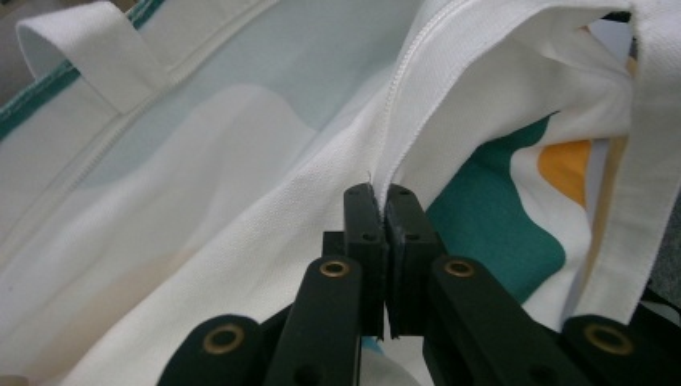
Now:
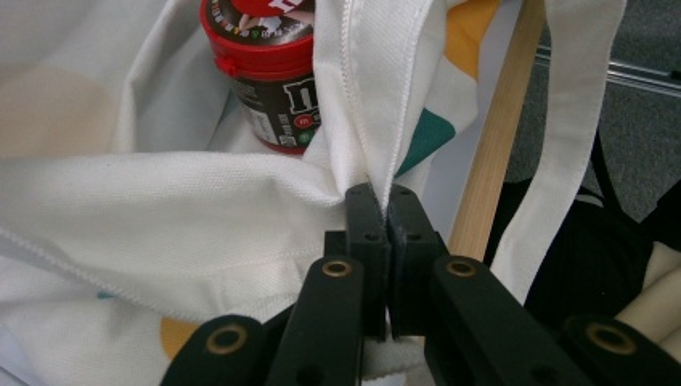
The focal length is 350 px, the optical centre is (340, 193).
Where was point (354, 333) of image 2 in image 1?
on the gripper
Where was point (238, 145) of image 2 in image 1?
hidden
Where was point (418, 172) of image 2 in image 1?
hidden
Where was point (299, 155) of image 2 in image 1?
hidden
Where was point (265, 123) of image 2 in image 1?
hidden
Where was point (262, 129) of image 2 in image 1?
hidden
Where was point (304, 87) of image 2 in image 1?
hidden
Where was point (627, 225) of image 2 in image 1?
out of view
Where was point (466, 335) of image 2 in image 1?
on the gripper
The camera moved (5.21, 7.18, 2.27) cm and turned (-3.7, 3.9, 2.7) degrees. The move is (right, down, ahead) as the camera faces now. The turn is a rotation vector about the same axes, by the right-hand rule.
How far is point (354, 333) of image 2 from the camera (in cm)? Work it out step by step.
Same point in image 1: it moves with the camera, so can't triangulate
Estimated depth ≈ 5.3 cm
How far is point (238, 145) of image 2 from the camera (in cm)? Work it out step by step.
Same point in image 1: hidden, so can't triangulate
Estimated depth ≈ 20.3 cm
